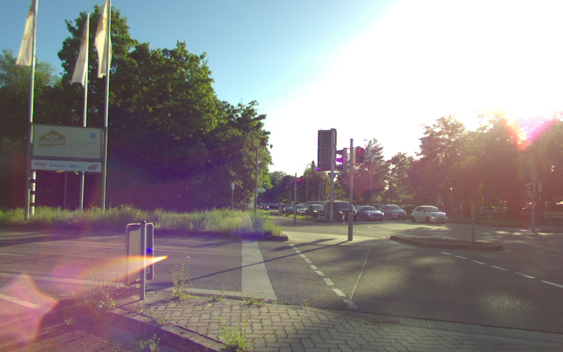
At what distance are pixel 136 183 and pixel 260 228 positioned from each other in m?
25.5

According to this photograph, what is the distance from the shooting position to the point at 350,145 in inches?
502

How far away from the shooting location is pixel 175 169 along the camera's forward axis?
3604 centimetres

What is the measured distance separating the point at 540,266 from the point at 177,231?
11.1m

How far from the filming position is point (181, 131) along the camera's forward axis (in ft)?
112

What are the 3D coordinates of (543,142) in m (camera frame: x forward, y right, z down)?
(45.21, 31.28, -3.90)

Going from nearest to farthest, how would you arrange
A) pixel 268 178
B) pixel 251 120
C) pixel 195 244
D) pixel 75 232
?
pixel 195 244 < pixel 75 232 < pixel 251 120 < pixel 268 178

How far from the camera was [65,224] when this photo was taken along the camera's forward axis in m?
15.4

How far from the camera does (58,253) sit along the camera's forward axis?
30.5 ft

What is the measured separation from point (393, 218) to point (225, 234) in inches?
1115

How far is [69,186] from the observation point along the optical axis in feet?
119

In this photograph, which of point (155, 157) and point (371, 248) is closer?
point (371, 248)

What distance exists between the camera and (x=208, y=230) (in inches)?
532

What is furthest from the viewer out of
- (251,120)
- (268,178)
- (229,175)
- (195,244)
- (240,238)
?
(268,178)

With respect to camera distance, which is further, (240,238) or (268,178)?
(268,178)

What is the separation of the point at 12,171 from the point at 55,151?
24306mm

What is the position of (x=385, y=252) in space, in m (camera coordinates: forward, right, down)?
(10.28, 2.88, 2.08)

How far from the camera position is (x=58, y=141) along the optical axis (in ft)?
55.4

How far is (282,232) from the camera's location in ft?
42.3

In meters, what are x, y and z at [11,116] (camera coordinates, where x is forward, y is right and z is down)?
(41.28, -31.28, -6.75)

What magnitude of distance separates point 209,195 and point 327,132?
43.9 feet

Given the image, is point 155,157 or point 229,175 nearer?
point 229,175

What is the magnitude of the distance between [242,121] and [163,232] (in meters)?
31.9
